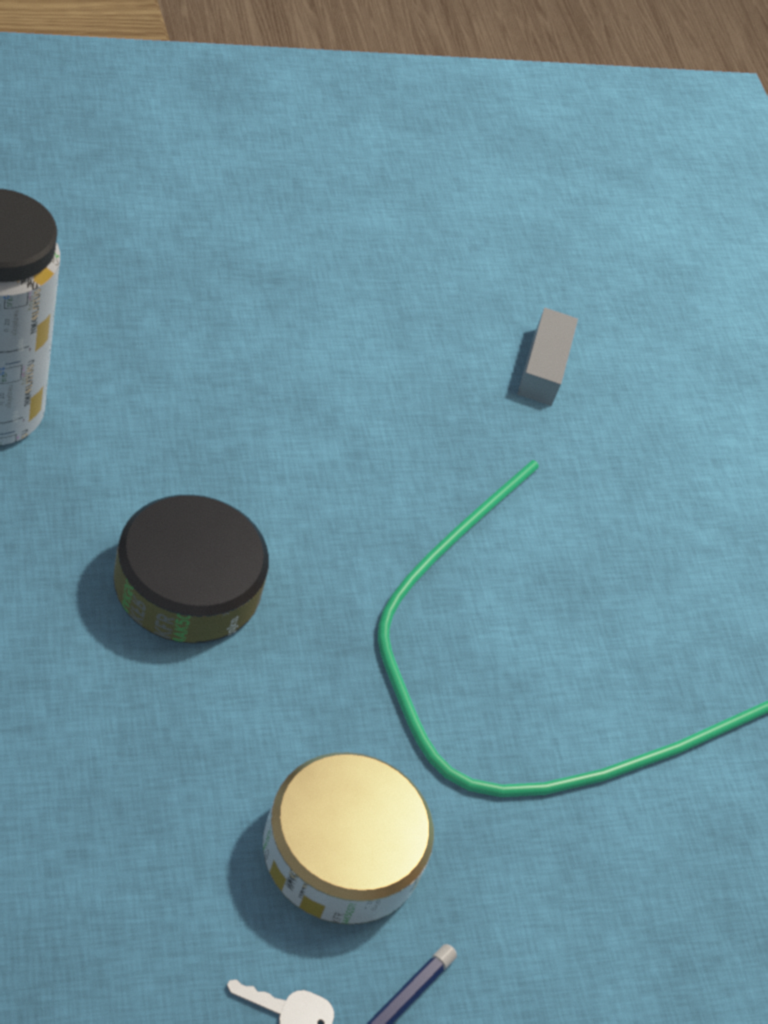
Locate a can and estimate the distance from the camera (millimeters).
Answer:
[190, 568], 977 millimeters

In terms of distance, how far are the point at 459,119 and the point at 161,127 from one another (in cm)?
23.1

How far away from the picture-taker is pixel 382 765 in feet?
3.032

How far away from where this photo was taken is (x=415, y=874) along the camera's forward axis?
35.10 inches

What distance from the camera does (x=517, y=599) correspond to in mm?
1058

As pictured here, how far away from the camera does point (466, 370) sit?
1.169 metres

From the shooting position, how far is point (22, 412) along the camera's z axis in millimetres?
1026

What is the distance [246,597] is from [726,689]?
295 mm

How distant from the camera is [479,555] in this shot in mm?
1073

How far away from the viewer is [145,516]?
0.992m

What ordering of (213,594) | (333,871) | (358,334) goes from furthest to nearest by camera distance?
1. (358,334)
2. (213,594)
3. (333,871)

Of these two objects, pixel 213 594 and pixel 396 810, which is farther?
pixel 213 594

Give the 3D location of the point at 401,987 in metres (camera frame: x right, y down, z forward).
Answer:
(0.009, 0.239, 0.887)

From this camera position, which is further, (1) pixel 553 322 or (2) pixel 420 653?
(1) pixel 553 322

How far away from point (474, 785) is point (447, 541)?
0.549 ft

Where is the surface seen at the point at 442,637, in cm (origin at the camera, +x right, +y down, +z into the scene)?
(3.4, 7.3, 102.8)

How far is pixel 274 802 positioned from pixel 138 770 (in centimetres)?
8.1

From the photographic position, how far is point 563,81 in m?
1.393
